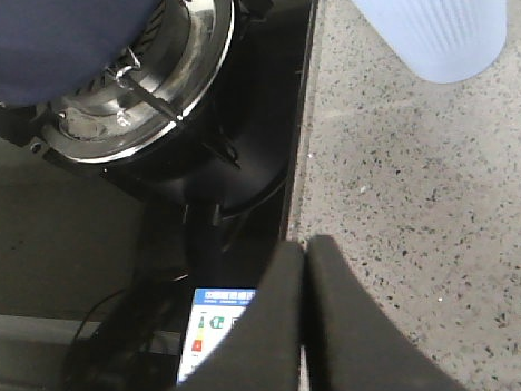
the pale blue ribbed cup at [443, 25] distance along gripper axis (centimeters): 14.7
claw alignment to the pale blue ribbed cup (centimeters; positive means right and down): (6.2, -2.9)
